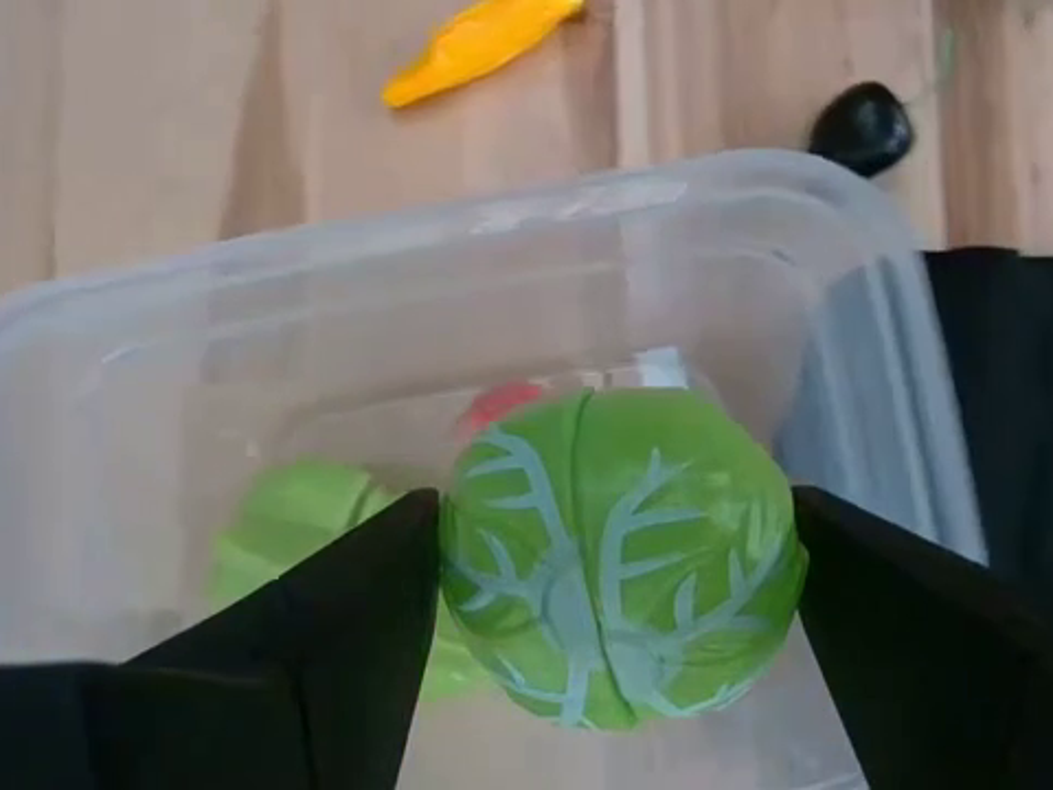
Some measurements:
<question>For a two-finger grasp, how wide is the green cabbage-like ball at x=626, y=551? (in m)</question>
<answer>0.047</answer>
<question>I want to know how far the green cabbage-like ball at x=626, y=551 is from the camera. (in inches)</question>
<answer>3.5</answer>
